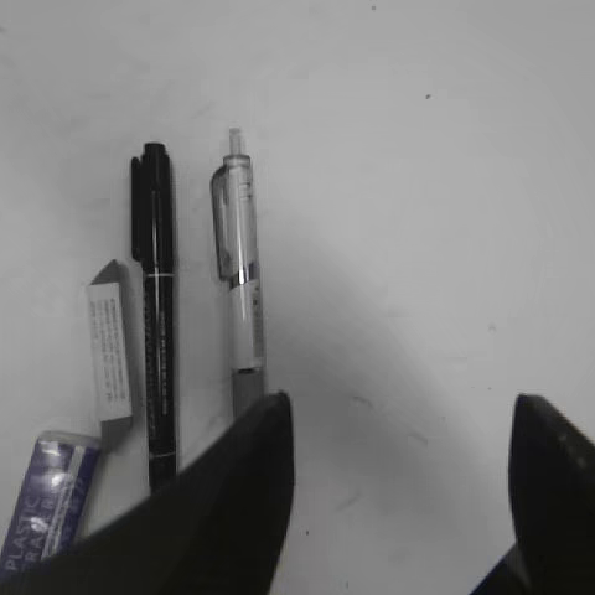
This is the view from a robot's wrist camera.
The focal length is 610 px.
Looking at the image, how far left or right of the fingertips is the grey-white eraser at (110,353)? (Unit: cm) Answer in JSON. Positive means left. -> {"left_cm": 9.7}
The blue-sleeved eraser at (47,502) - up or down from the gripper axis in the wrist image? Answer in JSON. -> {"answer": "down"}
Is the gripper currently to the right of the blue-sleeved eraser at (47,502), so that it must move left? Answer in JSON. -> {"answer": true}
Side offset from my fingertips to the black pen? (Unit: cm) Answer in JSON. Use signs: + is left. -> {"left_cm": 8.5}
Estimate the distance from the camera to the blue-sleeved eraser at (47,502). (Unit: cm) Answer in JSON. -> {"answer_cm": 19.9}
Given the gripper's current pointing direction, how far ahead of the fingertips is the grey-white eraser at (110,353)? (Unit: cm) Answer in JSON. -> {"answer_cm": 8.3}
